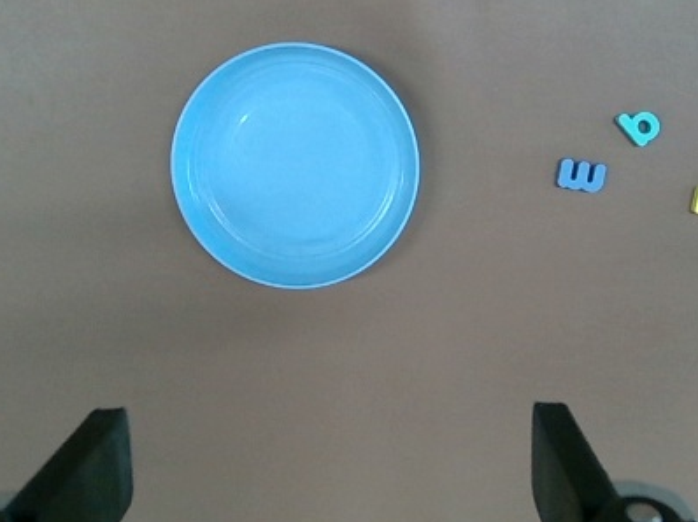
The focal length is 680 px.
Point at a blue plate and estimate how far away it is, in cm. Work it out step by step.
Location: (295, 146)
Endpoints: (170, 166), (418, 166)
Apparent size = 418 − 170 = 248 px
Physical size ≈ 19.8 cm
Depth = focal length × physical size ÷ apparent size = 680 × 19.8 ÷ 248 = 54.3 cm
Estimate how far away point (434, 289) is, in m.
0.575
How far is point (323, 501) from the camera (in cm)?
60.3
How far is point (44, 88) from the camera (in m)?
0.561
